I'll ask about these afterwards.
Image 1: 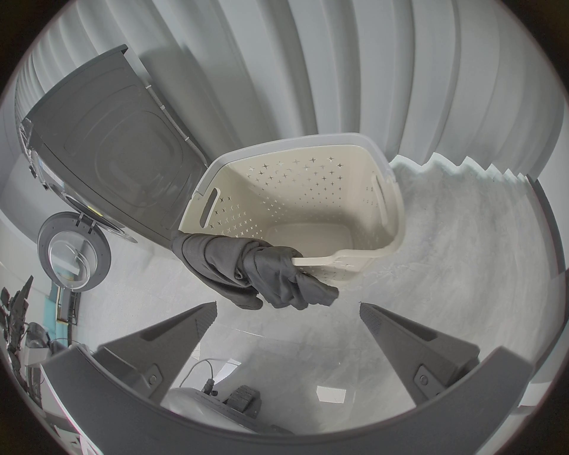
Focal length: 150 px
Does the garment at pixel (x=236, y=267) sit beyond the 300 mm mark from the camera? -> No.
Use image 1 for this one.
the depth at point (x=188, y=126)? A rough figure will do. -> The depth is 528 mm.
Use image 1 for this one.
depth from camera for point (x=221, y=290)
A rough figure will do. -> I'd say 294 mm.
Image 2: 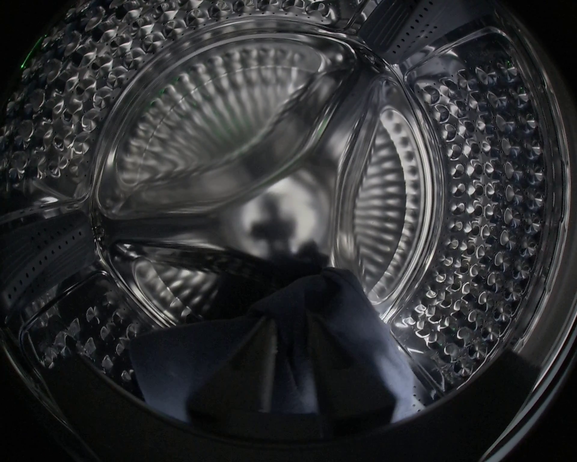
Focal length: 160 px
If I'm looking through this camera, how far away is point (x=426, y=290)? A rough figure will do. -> 192 mm, roughly.
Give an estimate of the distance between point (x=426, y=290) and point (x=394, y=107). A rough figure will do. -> Estimated: 279 mm.
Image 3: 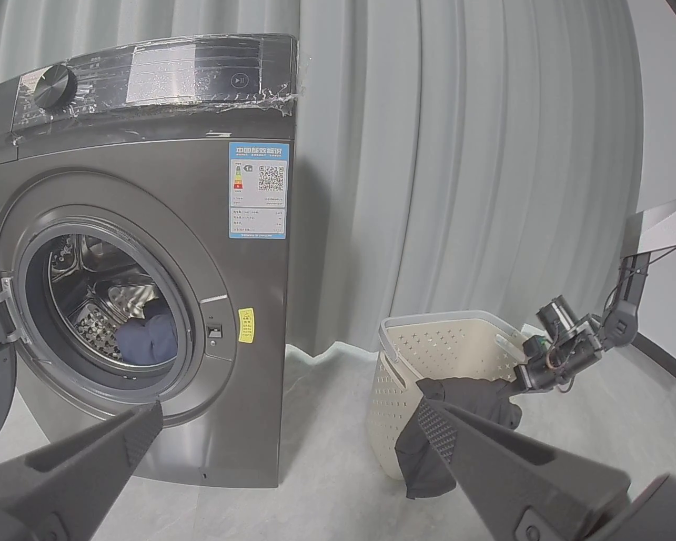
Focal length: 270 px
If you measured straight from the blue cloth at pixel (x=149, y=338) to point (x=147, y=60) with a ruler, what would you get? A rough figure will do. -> Close to 513 mm.
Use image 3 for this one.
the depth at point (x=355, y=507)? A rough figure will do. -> About 525 mm.
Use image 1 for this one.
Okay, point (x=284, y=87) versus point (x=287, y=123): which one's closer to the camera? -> Point (x=284, y=87), I think.
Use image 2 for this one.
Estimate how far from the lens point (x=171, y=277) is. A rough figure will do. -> Looks like 165 mm.
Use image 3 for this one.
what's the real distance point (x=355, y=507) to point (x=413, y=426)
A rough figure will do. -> ~290 mm
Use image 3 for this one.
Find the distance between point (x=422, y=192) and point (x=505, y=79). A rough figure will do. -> About 558 mm.
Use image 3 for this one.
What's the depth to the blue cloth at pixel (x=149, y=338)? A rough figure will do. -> It's roughly 482 mm from the lens.
